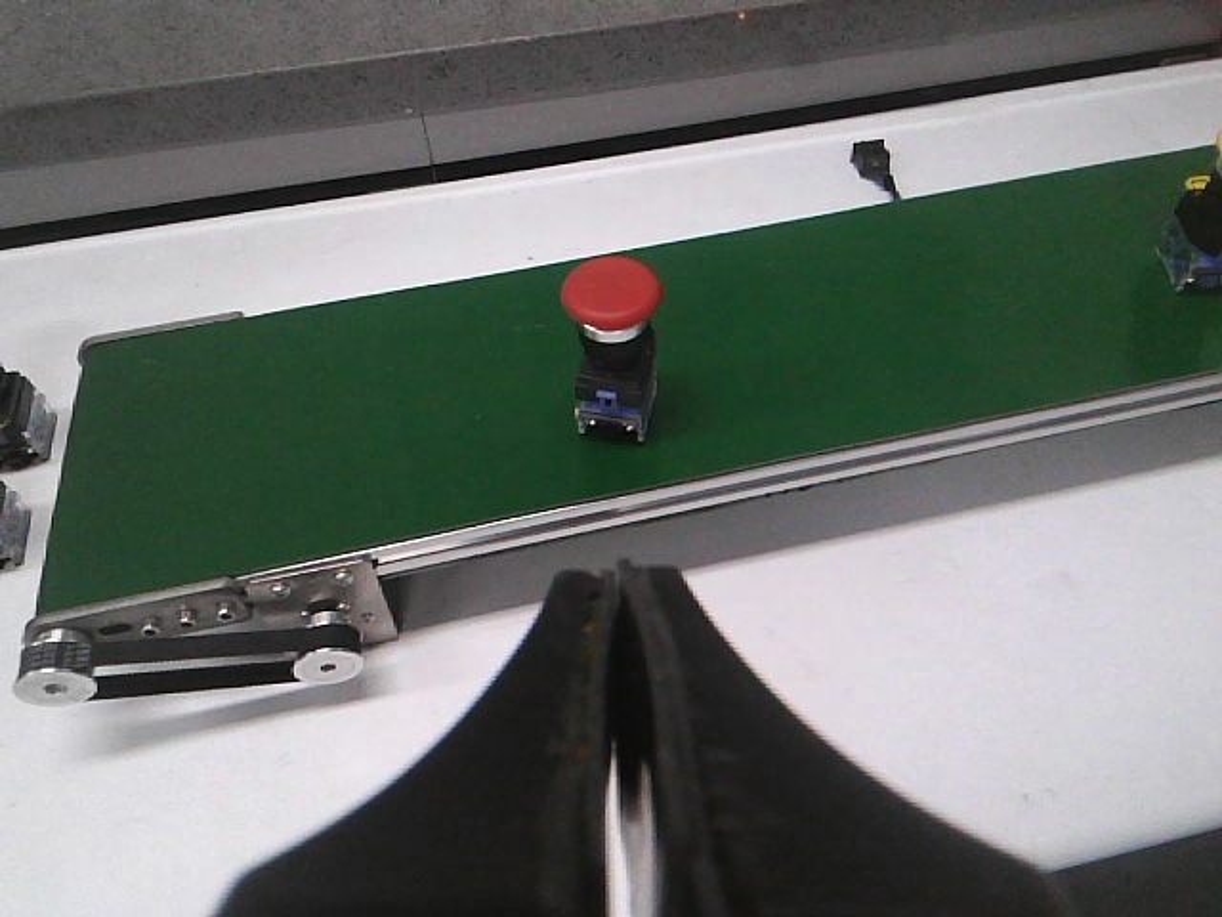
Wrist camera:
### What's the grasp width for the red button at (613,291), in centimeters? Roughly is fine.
4 cm

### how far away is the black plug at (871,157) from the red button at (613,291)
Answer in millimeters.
346 mm

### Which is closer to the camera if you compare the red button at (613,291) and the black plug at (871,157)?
the red button

